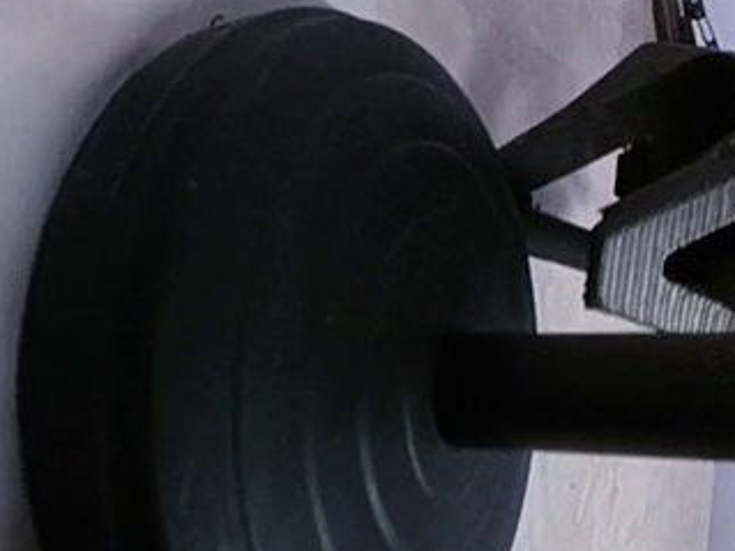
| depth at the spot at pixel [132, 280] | 3 in. |
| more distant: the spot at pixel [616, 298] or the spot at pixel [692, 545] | The spot at pixel [692, 545]. |
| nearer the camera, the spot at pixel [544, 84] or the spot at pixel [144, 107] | The spot at pixel [144, 107]. |
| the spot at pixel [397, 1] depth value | 6 in. |
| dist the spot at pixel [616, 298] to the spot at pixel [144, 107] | 4 in. |
